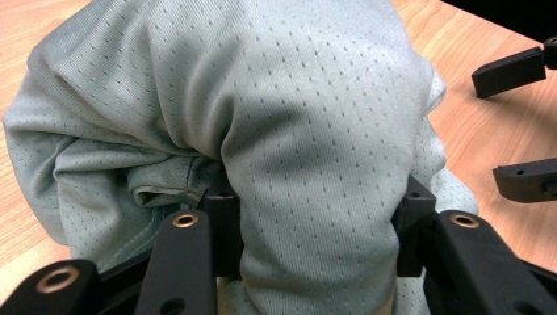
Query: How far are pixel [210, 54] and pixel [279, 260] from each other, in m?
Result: 0.051m
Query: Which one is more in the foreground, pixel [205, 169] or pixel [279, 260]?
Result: pixel [279, 260]
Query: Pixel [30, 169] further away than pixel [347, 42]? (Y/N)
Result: Y
